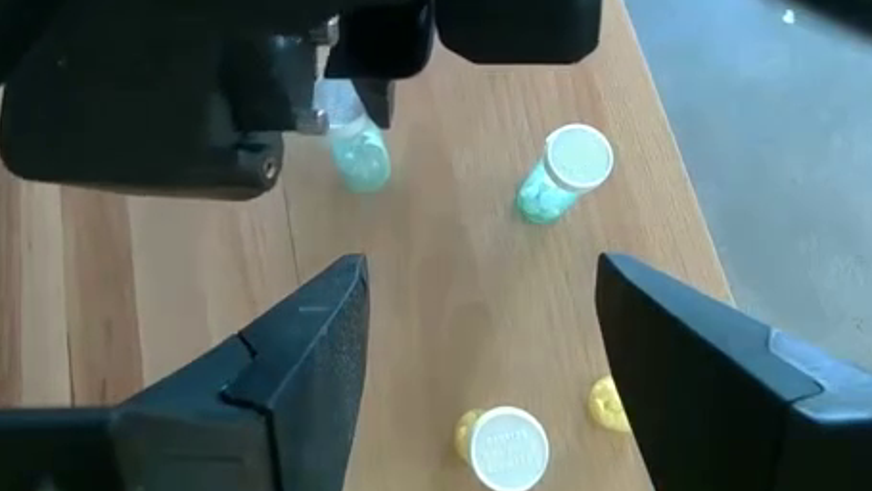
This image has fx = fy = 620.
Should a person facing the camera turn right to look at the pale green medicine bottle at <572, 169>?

no

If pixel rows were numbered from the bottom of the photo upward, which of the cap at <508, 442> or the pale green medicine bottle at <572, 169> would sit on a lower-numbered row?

the cap

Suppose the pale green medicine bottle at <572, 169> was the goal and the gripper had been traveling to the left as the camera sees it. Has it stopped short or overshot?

overshot

